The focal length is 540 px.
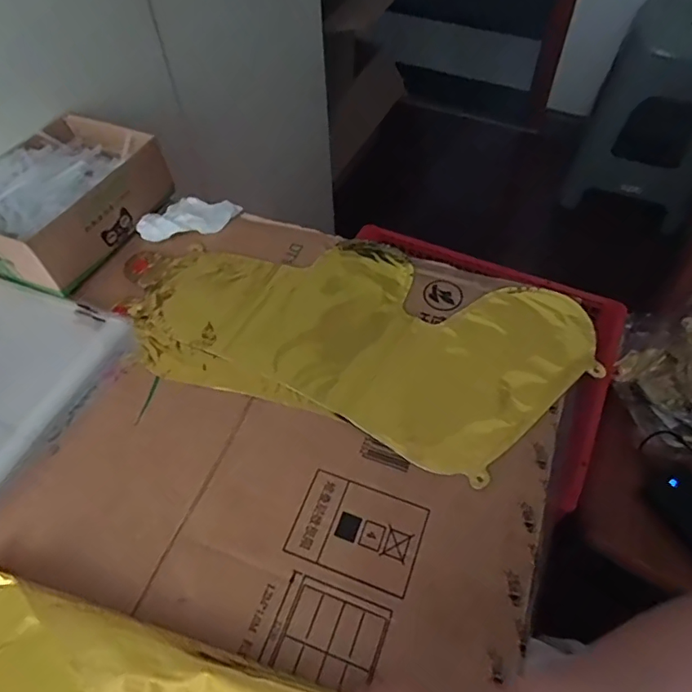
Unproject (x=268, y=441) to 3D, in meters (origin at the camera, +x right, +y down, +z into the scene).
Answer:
(-0.061, 0.076, 0.435)

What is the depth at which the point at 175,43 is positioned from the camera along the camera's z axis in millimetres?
1285

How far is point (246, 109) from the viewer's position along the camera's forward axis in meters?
1.376

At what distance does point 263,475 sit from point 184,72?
124.0 centimetres

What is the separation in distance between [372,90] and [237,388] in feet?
5.750

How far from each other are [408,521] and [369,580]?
0.050 meters

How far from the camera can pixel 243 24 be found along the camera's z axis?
1.226 m

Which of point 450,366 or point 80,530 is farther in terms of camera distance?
point 450,366

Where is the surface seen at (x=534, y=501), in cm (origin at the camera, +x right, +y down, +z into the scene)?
(14.3, 11.8, 41.0)

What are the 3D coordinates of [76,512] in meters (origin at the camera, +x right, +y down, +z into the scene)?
(-0.192, 0.118, 0.394)

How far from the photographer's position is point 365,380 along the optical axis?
46.6 centimetres

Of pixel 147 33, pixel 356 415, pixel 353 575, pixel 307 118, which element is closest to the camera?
pixel 353 575

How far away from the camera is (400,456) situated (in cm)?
42.9

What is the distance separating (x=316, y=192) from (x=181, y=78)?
42.9 cm

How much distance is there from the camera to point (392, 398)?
46.1 cm

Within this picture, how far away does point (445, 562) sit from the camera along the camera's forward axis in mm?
384

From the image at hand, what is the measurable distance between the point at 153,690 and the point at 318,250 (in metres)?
0.390

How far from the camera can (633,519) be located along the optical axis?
2.408 feet

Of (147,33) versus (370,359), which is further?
(147,33)

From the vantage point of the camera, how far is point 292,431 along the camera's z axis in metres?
0.440

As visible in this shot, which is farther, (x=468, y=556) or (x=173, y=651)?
(x=468, y=556)

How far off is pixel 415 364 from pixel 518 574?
7.27 inches

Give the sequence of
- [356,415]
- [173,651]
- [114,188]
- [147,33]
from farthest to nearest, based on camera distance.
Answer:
[147,33]
[114,188]
[356,415]
[173,651]
